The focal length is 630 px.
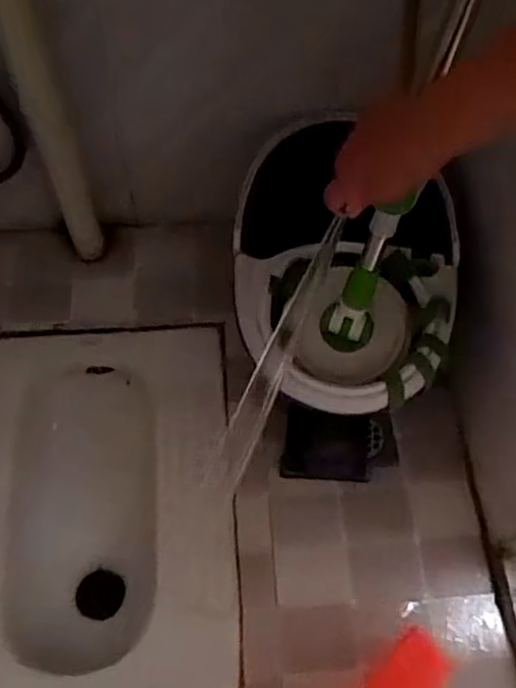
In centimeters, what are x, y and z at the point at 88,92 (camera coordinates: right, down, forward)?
(-25.9, -38.5, 95.8)

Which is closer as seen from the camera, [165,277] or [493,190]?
[493,190]

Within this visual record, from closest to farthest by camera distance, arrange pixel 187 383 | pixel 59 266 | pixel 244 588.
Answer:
pixel 244 588 → pixel 187 383 → pixel 59 266

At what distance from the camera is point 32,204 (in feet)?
3.27

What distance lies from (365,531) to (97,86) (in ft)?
2.50

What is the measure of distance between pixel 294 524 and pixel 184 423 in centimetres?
21.8

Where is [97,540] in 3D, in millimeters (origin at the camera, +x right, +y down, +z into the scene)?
(-252, 309, 993)

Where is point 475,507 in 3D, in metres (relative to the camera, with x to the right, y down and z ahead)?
(0.315, 0.236, 0.910)

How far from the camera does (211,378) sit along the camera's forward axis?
0.95 m

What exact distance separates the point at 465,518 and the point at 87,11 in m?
0.90

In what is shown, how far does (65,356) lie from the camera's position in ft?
3.25

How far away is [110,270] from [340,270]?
1.428 feet

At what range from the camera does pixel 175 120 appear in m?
0.99

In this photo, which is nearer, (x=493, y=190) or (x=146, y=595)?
(x=493, y=190)

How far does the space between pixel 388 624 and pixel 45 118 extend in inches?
30.73

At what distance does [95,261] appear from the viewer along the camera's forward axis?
3.441 ft

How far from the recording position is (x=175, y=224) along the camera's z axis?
1097mm

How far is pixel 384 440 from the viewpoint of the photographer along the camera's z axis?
0.92m

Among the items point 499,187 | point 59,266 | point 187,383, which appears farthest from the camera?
point 59,266

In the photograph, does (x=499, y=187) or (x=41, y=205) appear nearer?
(x=499, y=187)

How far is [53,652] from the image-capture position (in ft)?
2.86

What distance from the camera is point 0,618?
86.7cm

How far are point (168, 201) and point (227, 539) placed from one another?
571mm
